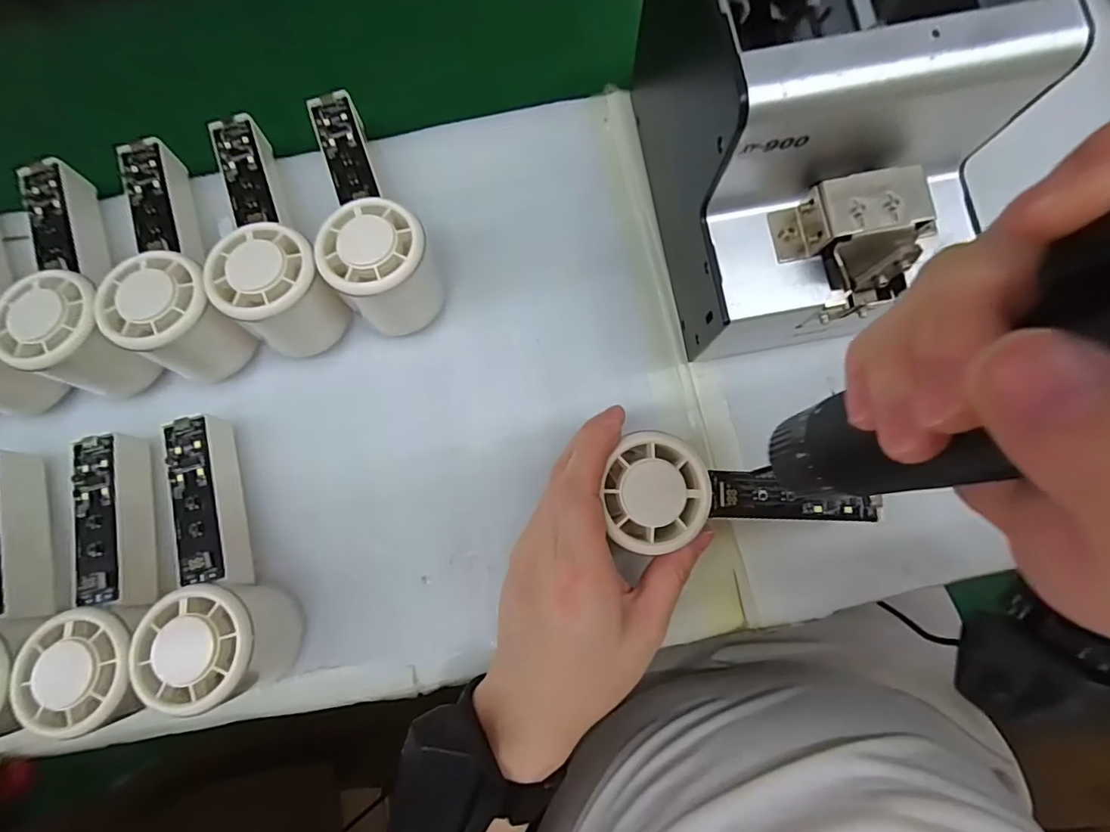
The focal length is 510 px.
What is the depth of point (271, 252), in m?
0.282
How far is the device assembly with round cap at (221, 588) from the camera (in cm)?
28.1
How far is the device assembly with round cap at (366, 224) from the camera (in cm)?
29.7
